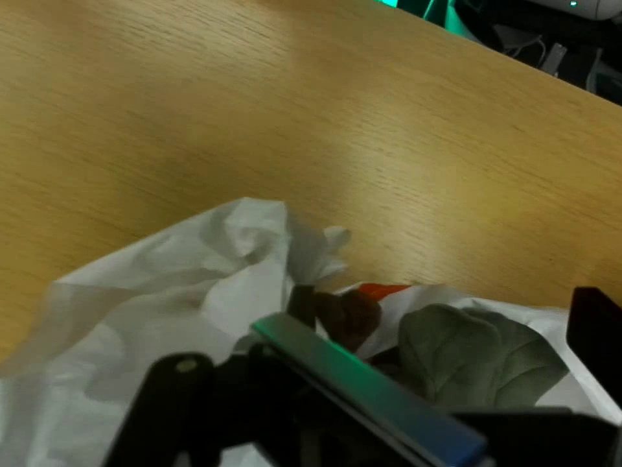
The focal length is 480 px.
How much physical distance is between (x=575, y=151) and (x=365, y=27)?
167mm

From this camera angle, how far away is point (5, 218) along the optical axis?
12.13 inches

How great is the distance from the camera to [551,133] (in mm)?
313

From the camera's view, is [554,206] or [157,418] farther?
[554,206]

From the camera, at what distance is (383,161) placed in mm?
311

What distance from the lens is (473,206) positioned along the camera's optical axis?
30.9 centimetres

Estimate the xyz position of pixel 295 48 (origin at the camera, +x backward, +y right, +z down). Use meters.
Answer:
(-0.316, -0.010, -0.122)

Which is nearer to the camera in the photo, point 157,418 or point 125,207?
point 157,418

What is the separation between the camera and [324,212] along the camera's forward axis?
30.9 cm

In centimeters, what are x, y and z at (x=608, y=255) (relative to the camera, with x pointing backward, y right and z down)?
(-30.8, 20.3, 1.5)

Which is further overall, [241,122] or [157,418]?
[241,122]

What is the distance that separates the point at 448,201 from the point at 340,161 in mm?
76

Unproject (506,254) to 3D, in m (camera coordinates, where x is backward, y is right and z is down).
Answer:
(-0.307, 0.131, 0.014)

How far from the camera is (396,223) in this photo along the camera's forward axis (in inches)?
12.14

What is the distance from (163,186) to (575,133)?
27.8 centimetres

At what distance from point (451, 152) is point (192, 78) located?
17.6 cm

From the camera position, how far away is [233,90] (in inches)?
12.42

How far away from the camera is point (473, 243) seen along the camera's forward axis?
30.7 centimetres

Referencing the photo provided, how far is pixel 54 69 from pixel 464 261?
289 millimetres

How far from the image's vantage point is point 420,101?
0.314m

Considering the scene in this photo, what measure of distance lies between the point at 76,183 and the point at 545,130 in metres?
0.307
